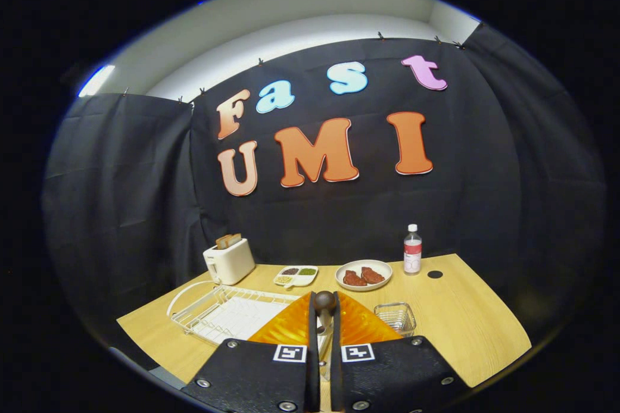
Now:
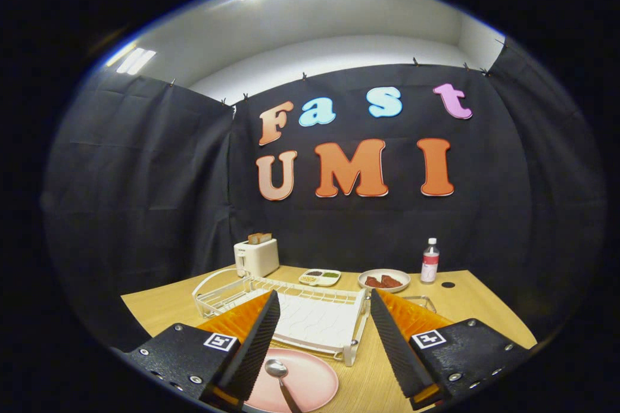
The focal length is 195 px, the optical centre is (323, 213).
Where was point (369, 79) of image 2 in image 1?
[329, 56]
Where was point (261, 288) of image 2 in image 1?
[235, 297]
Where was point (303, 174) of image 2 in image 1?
[266, 164]
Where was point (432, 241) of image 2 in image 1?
[412, 228]
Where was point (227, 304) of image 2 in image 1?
[202, 320]
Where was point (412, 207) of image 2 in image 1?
[388, 189]
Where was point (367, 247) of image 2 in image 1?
[344, 236]
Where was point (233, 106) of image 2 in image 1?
[191, 103]
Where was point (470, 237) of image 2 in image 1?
[456, 218]
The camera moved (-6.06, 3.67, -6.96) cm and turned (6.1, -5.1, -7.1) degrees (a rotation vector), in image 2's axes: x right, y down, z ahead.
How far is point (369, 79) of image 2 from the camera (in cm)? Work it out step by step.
Match in image 1: (329, 56)
Lens distortion: too large to triangulate
Depth by eye ~ 83.3 cm
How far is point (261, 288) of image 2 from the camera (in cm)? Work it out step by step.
Match in image 1: (235, 297)
Lens distortion: too large to triangulate
Depth by eye ~ 59.7 cm
